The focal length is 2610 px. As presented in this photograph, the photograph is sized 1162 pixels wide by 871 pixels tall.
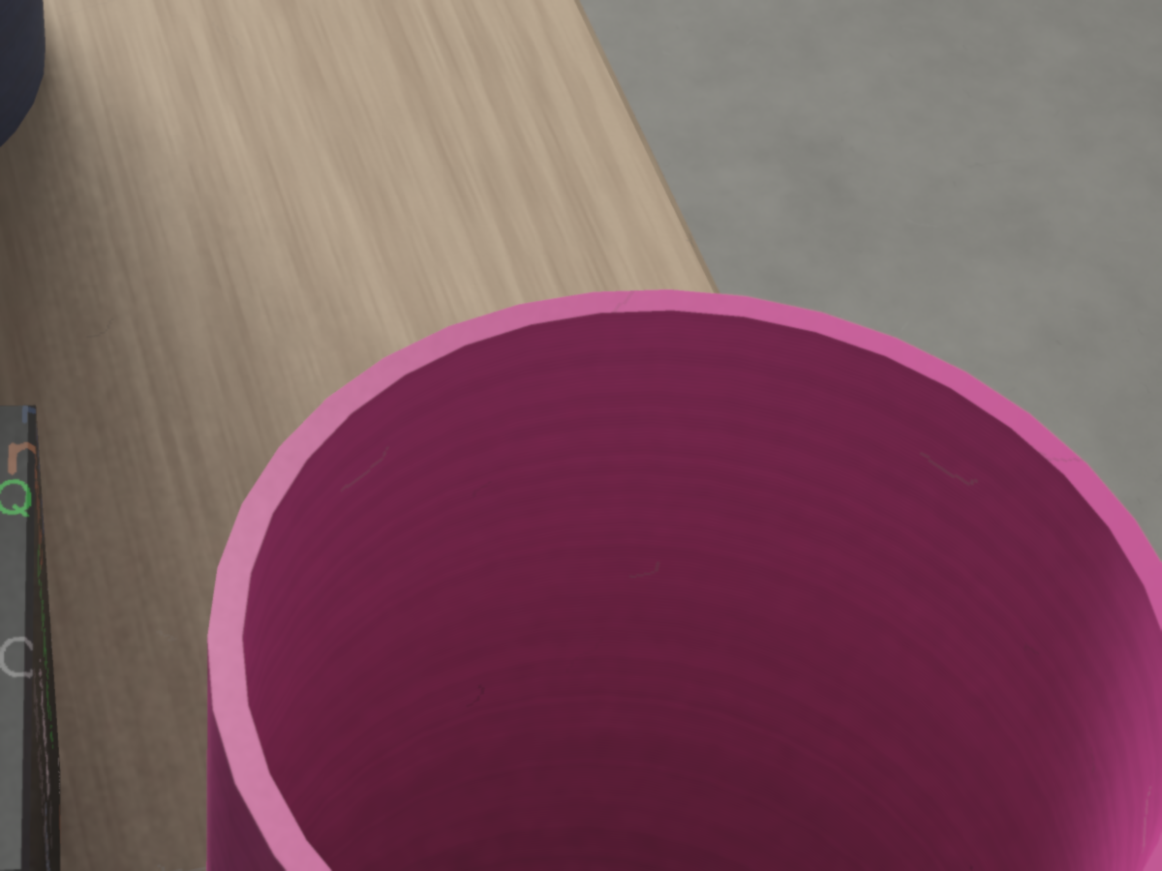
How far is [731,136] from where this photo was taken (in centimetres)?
158.8

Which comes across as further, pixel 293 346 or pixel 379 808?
pixel 293 346

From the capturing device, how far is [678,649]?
30.4 centimetres

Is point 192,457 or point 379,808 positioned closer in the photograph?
point 379,808

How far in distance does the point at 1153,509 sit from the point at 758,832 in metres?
1.13

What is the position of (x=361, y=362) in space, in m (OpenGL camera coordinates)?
(-0.034, 0.011, -0.405)

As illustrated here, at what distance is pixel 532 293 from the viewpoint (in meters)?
0.42

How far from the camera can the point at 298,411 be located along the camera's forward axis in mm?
397

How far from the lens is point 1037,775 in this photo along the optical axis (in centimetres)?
27.4

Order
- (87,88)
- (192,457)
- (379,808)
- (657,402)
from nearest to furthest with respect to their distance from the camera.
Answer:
(657,402), (379,808), (192,457), (87,88)

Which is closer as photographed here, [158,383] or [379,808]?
[379,808]

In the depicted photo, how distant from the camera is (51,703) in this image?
32.1 cm

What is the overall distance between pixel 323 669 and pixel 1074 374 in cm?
124.5

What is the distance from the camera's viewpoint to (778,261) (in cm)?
151.7

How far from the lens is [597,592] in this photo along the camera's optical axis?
29.6 cm

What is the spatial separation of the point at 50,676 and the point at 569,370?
9.0 centimetres

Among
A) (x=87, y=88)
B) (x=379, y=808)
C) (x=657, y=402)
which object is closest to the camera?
(x=657, y=402)

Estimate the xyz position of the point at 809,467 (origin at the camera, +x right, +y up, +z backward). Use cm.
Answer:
(2.4, -0.3, -27.7)

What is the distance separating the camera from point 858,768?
305 mm

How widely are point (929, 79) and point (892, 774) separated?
4.533 feet

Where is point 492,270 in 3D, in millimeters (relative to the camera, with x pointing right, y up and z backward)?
(-14, 27, -422)

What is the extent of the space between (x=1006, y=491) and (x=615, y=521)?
0.05 m
